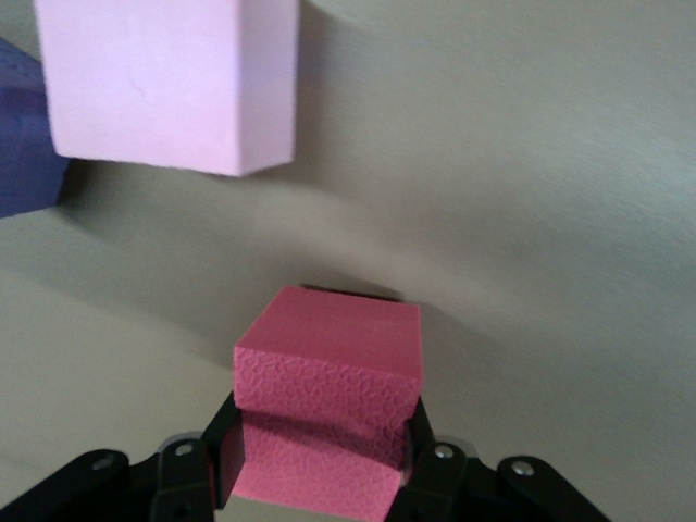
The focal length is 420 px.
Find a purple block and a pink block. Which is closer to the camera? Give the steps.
Purple block: pixel (33, 169), depth ≈ 17.5 cm
Pink block: pixel (182, 84), depth ≈ 11.7 cm
Compare the depths: 11.7 < 17.5
Closer to the camera: pink block
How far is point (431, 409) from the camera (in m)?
0.211
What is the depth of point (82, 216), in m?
0.200
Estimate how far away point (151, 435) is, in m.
0.240
